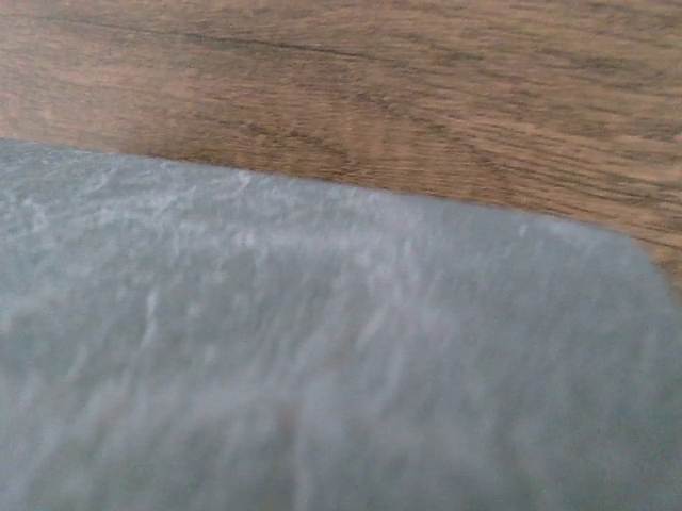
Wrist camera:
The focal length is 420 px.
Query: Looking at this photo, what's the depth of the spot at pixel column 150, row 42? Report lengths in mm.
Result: Estimated at 113 mm.
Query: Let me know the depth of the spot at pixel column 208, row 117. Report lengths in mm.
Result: The camera is 111 mm from the spot at pixel column 208, row 117.
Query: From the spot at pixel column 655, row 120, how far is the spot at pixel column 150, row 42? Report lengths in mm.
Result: Just about 120 mm.
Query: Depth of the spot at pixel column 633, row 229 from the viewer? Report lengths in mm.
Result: Roughly 75 mm from the viewpoint.
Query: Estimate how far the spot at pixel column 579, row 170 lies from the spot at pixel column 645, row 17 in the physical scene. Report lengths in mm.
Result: Roughly 25 mm.
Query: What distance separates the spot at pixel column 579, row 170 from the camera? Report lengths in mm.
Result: The spot at pixel column 579, row 170 sits about 76 mm away.
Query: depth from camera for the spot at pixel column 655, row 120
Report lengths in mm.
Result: 70 mm from the camera.
